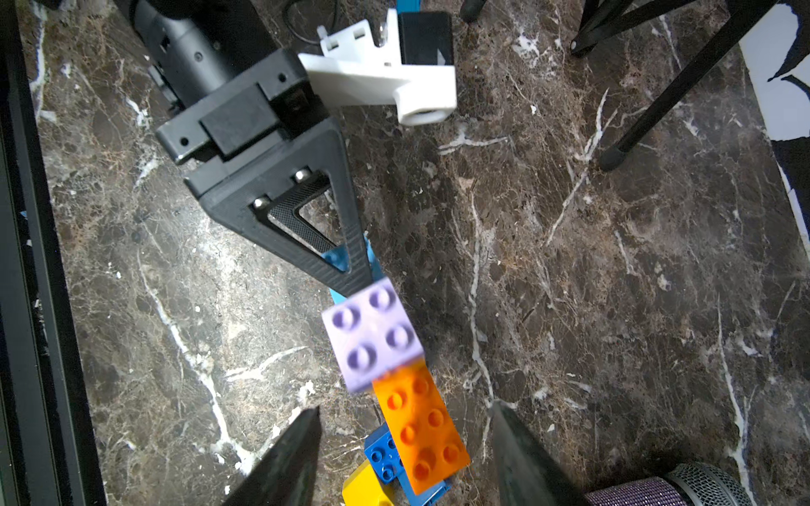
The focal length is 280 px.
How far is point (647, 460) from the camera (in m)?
0.273
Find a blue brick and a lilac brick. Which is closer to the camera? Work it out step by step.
Blue brick: at (381, 452), depth ≈ 23.5 cm
Lilac brick: at (369, 329), depth ≈ 14.1 cm
Comparison: 14.1 < 23.5
Closer to the camera: lilac brick
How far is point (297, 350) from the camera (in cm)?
25.3
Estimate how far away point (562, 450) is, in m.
0.267
